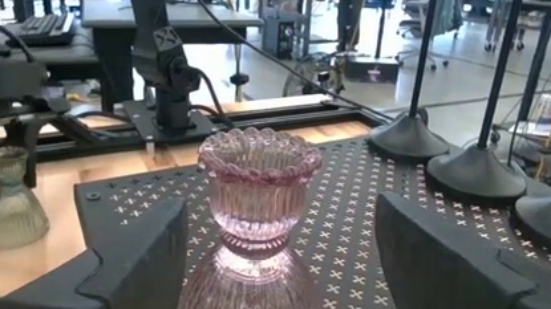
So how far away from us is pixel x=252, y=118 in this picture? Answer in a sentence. The distance from the camera to pixel x=252, y=118 is 82.5 centimeters.
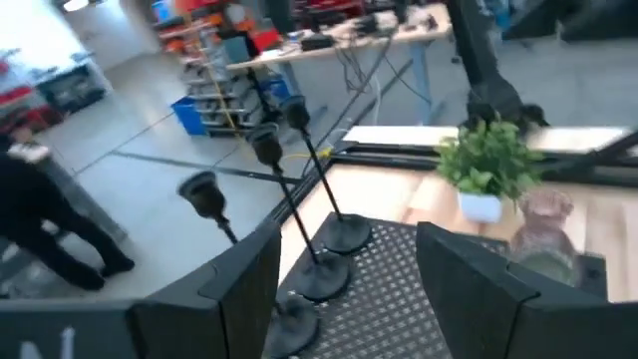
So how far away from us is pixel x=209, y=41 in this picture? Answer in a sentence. The distance from the camera to pixel x=209, y=41 is 279.2 centimeters.
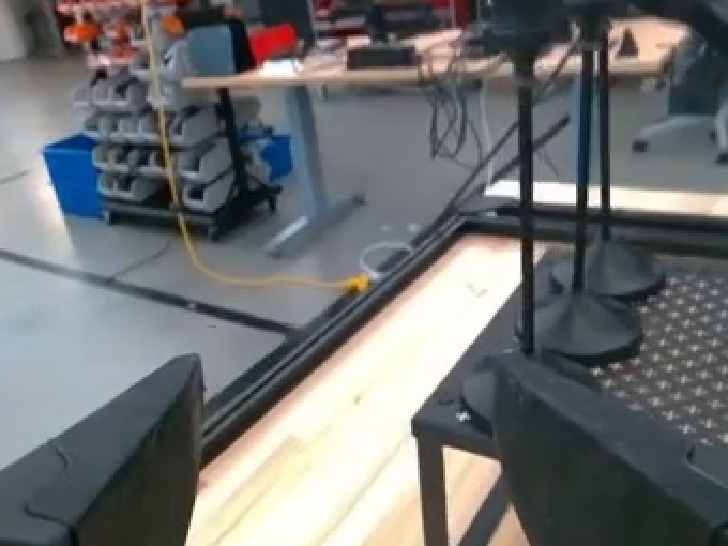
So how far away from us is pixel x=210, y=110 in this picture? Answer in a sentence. The distance from the camera to pixel x=210, y=110 is 320.4 centimeters.
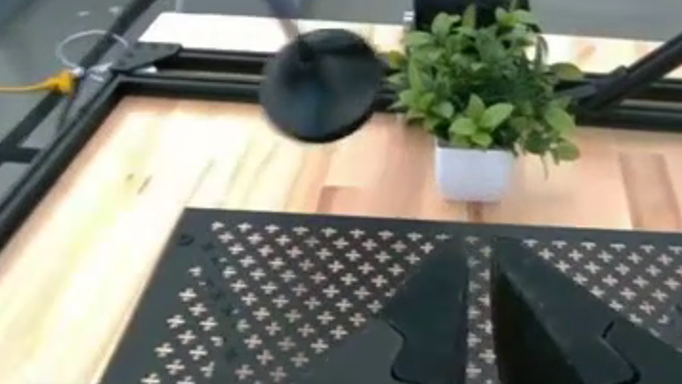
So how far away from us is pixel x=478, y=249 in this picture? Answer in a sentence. The distance from the camera to pixel x=478, y=249 is 33.2 centimeters.
